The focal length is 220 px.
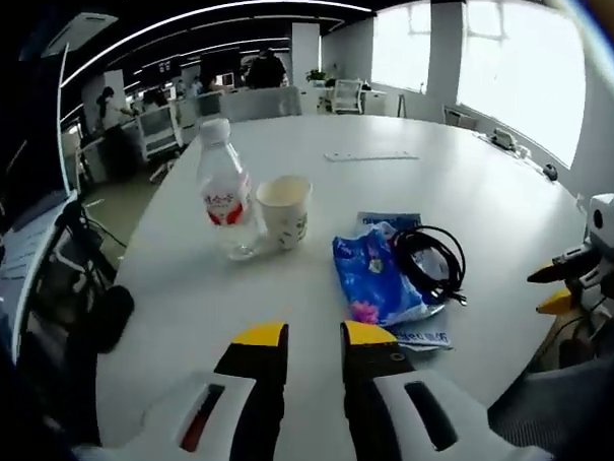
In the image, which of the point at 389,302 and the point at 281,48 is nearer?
the point at 389,302

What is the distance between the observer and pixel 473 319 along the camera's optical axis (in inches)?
7.35

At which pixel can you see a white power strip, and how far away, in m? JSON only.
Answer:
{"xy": [370, 154], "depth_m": 0.545}

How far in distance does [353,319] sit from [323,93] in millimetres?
3613

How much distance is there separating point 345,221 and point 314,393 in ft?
0.80

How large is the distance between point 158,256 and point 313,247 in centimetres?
23.9

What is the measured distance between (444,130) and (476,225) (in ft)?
3.19

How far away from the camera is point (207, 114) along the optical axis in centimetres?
208.0

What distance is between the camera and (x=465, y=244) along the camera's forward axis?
0.28 m

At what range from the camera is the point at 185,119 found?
290.2cm

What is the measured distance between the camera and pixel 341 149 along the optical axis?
57.0 cm

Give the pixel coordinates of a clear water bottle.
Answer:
(223,191)

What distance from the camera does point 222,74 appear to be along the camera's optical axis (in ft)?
7.77

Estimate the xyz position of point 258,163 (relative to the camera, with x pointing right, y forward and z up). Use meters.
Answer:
(-0.121, 0.502, 0.163)

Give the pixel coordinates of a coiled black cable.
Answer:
(430, 264)

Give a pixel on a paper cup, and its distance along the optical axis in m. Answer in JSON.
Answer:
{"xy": [283, 210], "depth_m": 0.234}

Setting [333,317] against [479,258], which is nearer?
[333,317]

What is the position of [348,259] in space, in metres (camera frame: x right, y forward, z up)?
(0.049, 0.248, -0.034)

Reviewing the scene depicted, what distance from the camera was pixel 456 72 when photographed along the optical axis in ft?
5.65

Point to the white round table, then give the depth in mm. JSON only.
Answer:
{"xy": [187, 292], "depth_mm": 229}

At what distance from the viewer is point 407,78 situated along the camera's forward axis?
8.855 ft

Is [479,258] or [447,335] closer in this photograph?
[447,335]
